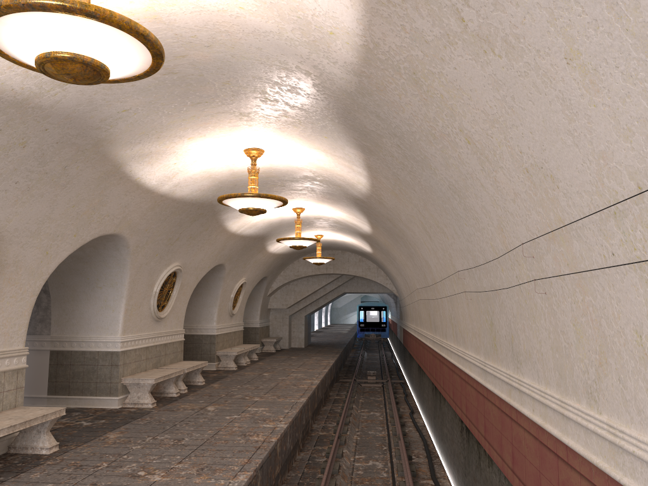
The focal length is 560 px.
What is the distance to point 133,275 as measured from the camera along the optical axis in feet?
32.5

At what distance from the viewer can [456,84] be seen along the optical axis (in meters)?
3.18

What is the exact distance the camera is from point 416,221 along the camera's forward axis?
7.50 meters

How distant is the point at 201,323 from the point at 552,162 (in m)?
14.2

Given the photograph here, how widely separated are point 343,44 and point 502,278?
218 cm

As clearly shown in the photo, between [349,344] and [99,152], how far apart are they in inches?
951

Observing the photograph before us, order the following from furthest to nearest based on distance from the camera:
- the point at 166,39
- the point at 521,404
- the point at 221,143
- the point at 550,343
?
the point at 221,143, the point at 166,39, the point at 521,404, the point at 550,343

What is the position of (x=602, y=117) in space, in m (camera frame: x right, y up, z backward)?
(1.03, 0.46, -2.06)

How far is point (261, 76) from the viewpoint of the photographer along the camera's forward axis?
5.35 meters

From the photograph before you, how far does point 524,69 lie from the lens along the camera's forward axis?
2418 mm

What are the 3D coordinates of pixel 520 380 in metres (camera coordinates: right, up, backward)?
(1.51, -1.05, -4.31)

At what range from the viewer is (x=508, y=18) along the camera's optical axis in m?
2.27

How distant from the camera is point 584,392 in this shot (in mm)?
3035

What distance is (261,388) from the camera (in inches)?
481

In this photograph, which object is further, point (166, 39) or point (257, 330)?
point (257, 330)

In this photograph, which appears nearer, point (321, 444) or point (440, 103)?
point (440, 103)

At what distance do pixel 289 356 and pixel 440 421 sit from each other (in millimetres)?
9999

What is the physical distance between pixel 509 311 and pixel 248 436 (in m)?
4.56

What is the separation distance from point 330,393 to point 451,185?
47.4 ft

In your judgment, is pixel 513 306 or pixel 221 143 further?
pixel 221 143

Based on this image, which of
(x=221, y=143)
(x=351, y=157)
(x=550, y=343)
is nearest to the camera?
(x=550, y=343)

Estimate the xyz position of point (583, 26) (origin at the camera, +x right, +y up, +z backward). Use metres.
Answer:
(0.87, 0.73, -1.88)

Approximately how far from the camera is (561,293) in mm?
3182
